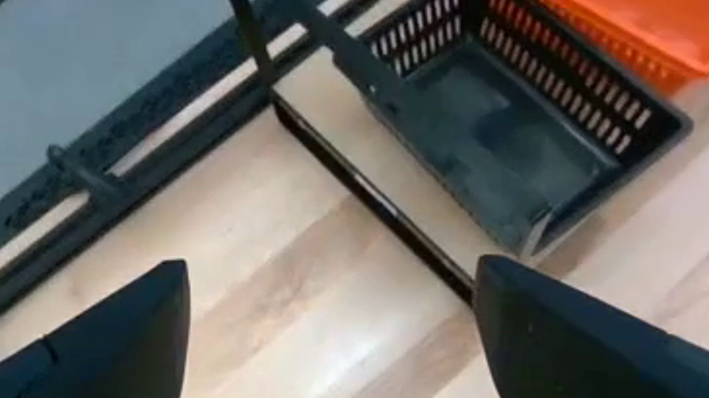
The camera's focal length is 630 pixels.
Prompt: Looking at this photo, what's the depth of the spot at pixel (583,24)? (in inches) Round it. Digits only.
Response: 14

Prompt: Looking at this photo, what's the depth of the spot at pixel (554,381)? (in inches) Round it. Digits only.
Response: 3

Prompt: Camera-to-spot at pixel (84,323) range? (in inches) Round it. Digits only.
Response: 3

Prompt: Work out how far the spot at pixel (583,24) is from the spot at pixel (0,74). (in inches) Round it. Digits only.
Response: 64

